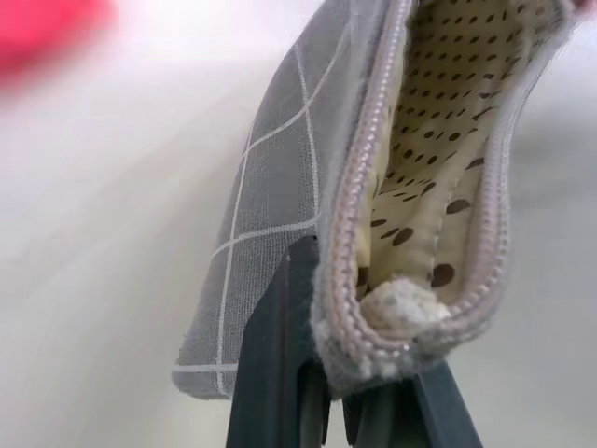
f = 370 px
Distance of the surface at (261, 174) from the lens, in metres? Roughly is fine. 0.13
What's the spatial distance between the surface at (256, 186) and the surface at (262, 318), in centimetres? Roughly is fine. 7
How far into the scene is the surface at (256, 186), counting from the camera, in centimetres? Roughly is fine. 13
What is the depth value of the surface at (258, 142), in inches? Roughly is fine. 6
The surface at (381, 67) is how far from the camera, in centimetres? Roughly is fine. 7
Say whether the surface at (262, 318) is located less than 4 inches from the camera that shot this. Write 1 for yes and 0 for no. 1
